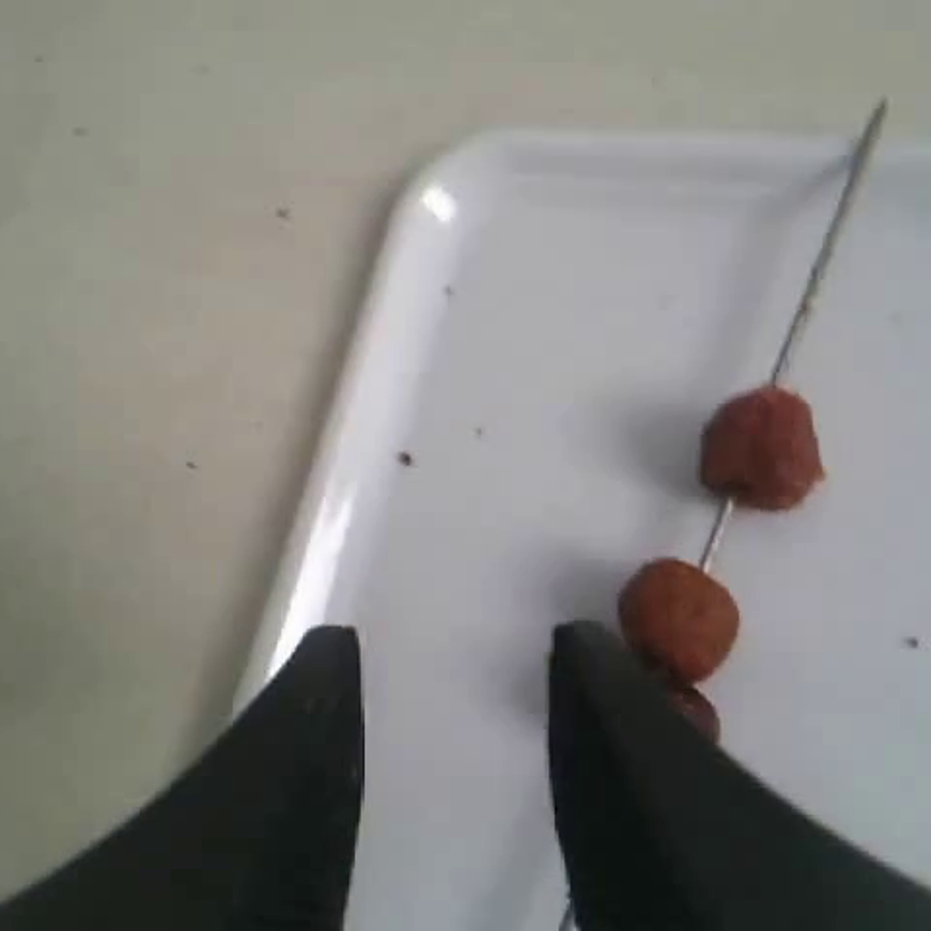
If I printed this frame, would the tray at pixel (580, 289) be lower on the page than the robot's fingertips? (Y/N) N
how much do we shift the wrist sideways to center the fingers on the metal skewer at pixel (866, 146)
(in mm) 101 millimetres right
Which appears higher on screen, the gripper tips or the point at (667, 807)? the gripper tips
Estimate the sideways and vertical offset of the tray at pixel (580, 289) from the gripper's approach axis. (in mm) 35 millimetres right and 21 millimetres up
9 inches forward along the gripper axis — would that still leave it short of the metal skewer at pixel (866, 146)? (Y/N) N
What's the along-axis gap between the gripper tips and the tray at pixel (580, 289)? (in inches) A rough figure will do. ~6 inches
